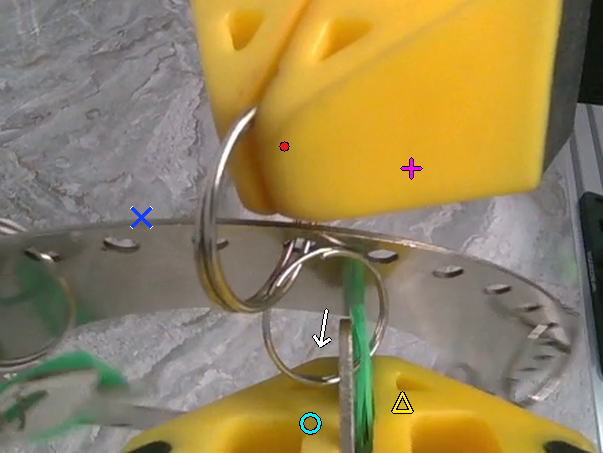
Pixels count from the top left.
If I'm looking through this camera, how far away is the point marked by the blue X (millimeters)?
Looks like 420 mm.
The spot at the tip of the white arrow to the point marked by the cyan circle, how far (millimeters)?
The distance is about 299 mm.
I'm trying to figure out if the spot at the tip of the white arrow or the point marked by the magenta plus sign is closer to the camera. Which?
The point marked by the magenta plus sign is nearer the lens.
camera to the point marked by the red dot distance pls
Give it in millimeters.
Roughly 55 mm.
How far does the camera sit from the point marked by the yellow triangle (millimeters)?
Its depth is about 74 mm.
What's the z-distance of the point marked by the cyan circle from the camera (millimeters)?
Close to 70 mm.
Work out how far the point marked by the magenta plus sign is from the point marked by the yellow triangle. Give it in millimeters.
Approximately 33 mm.
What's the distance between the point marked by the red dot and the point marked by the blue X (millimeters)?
384 mm
